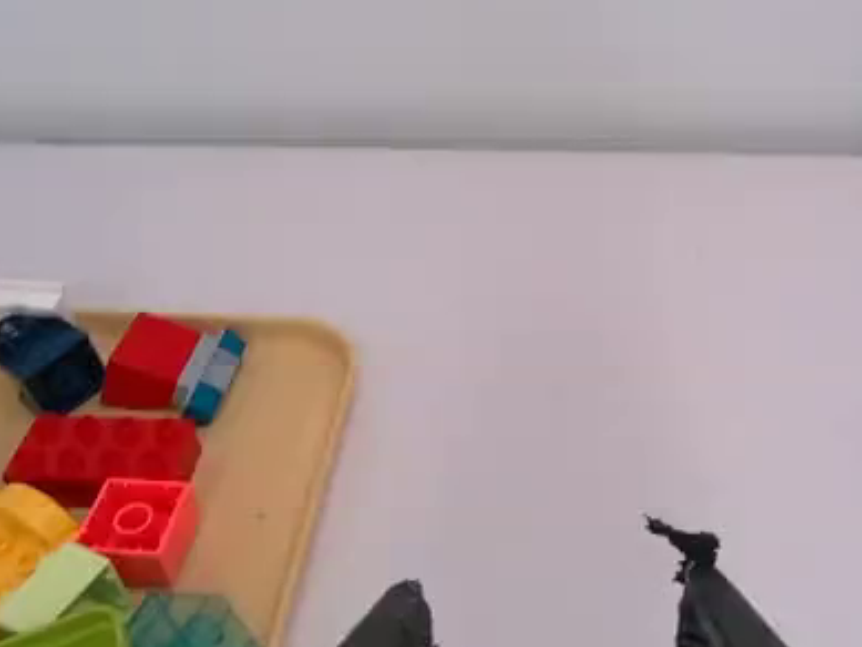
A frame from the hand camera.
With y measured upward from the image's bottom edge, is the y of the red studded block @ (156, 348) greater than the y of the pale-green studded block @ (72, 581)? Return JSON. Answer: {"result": "yes"}
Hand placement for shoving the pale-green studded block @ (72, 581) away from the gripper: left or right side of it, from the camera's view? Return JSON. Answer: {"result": "right"}
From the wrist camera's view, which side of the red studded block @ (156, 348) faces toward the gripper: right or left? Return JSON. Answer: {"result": "right"}
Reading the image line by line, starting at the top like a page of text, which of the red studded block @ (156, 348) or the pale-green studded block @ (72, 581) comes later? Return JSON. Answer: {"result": "the pale-green studded block"}
